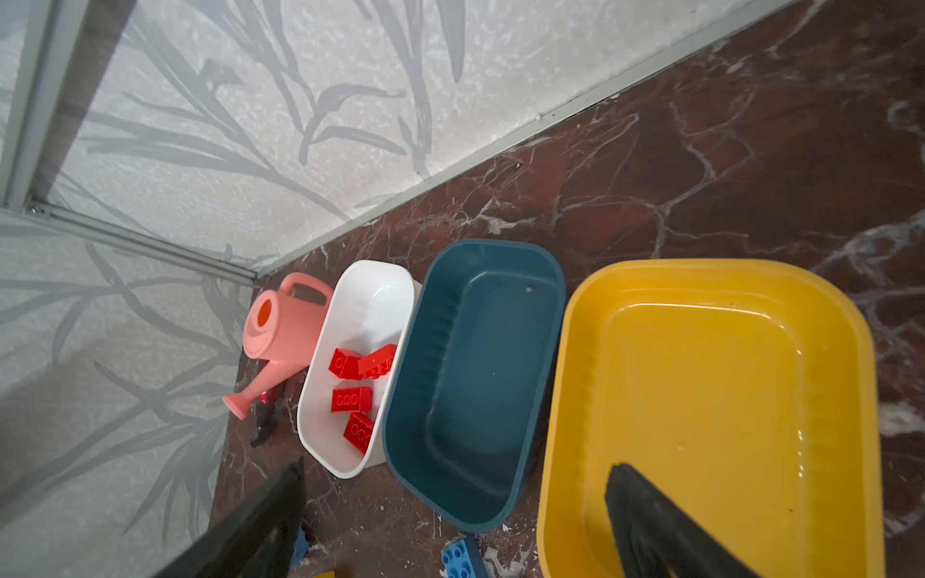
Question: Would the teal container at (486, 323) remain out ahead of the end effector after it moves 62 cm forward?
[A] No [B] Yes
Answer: [A]

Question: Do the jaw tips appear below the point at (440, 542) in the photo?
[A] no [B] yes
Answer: [A]

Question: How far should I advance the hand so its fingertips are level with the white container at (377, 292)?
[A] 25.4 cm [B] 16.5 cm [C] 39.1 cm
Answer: [C]

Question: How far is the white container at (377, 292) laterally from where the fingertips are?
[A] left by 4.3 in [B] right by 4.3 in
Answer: [A]

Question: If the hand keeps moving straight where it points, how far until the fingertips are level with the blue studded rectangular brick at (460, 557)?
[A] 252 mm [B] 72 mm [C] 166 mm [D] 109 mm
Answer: [D]

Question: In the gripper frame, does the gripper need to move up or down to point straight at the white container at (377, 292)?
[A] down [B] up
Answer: [A]

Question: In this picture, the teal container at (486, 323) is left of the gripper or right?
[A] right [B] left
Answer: [A]

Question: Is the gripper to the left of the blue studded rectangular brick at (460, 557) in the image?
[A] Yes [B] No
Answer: [A]

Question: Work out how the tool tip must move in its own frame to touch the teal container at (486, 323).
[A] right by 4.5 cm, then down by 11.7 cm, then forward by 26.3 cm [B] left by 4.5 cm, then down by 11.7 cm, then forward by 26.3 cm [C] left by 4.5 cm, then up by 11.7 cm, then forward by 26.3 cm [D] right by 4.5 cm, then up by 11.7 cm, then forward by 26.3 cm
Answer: [A]

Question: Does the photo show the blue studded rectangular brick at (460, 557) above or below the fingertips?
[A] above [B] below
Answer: [B]

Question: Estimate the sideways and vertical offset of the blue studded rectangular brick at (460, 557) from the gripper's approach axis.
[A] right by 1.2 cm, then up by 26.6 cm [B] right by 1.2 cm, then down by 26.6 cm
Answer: [B]

